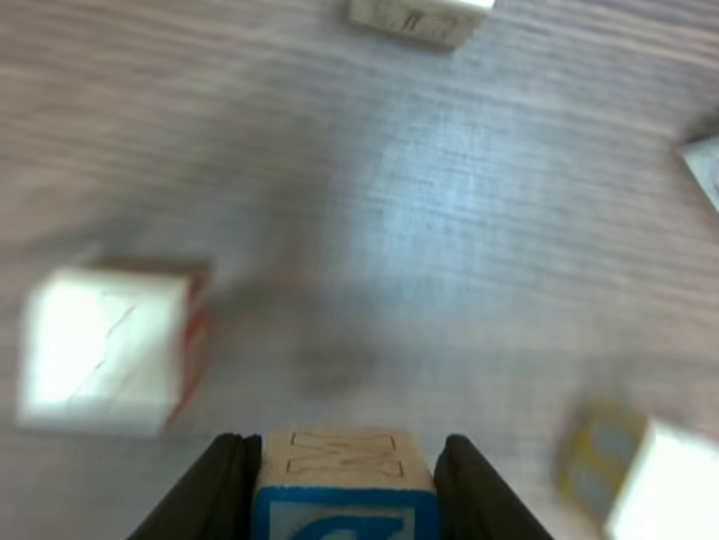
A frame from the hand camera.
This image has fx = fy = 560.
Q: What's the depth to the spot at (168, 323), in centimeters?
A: 11.6 centimeters.
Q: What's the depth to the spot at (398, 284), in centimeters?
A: 15.0 centimeters.
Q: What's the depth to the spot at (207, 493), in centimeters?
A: 7.3 centimeters.
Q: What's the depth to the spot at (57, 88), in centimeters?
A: 14.1 centimeters.
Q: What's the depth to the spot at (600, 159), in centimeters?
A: 15.2 centimeters.
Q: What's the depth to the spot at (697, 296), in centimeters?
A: 15.6 centimeters.
